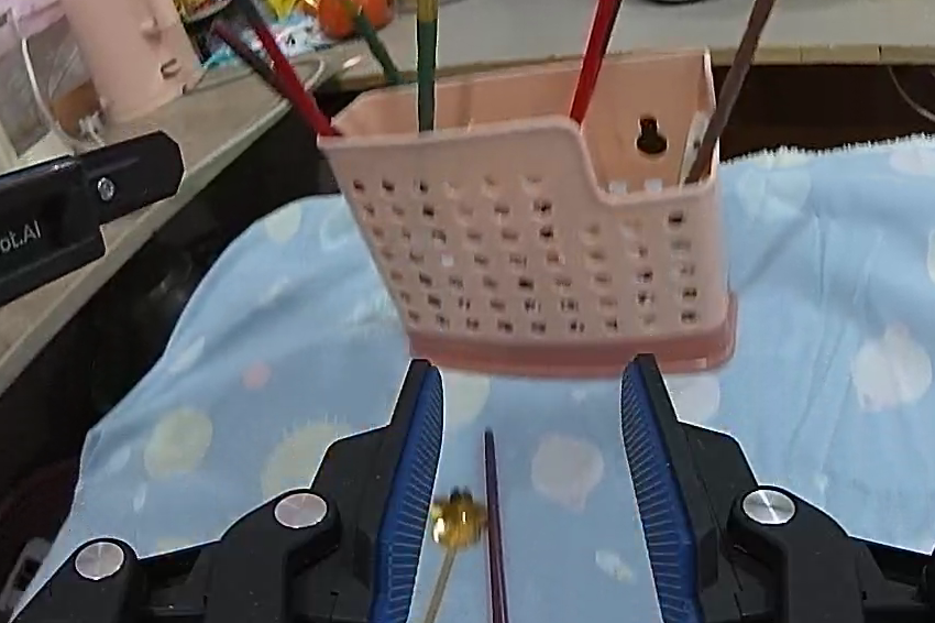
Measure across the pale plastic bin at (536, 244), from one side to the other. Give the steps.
Actual size ~ 15.8 cm
Edge pixels: (512, 70), (542, 376)
Size in the image = sqrt((542 - 512)**2 + (376 - 70)**2) = 307 px
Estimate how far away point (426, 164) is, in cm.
30.1
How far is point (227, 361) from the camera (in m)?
0.410
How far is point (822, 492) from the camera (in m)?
0.253
